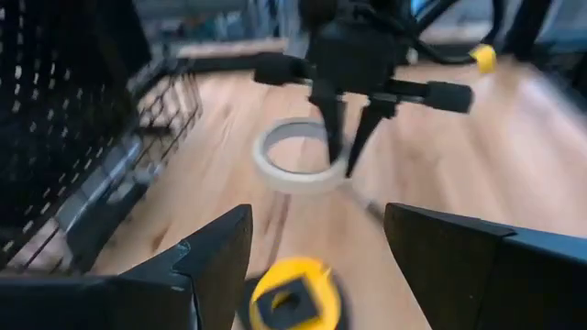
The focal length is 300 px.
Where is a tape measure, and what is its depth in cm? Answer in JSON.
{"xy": [296, 298], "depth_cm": 20.0}
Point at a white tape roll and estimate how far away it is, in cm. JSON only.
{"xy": [290, 182], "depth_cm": 26.0}
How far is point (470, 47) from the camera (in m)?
0.563
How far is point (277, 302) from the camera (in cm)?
19.8
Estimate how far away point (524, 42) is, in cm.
51.6
